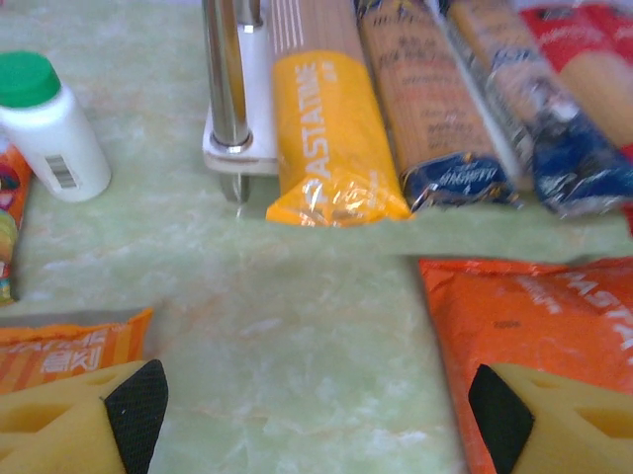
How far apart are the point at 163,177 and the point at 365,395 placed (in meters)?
0.244

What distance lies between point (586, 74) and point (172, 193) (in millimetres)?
372

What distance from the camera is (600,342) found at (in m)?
0.240

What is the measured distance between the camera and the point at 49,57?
40.6cm

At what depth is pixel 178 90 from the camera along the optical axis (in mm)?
402

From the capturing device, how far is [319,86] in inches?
10.83

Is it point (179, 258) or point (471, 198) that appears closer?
point (471, 198)

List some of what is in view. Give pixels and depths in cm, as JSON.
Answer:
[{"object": "orange bag", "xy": [554, 337], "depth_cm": 24.3}, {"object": "blue-orange bag", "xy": [69, 346], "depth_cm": 21.5}, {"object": "shelf leg", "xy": [228, 80], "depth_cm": 23.2}]

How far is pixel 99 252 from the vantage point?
0.965 feet

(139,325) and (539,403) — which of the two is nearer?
(539,403)

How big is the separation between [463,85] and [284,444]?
0.956 feet

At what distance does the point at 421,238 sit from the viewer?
0.336m

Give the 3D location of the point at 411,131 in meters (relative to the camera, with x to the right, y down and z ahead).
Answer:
(0.067, -0.074, 0.273)

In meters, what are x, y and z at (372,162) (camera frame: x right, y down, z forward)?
(0.036, -0.048, 0.250)

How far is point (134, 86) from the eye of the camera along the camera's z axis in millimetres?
398

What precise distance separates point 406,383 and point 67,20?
527 mm

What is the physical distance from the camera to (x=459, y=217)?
13.91 inches

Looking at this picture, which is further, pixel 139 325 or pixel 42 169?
pixel 42 169
